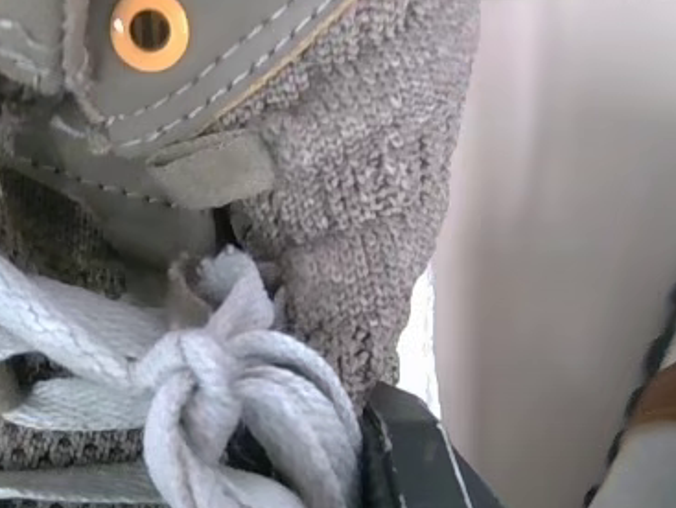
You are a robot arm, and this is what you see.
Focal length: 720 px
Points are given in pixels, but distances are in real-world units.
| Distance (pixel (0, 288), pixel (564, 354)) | 99 mm |
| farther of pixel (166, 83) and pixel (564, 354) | pixel (564, 354) |
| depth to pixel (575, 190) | 147 mm |
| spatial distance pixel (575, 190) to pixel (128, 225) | 92 mm |
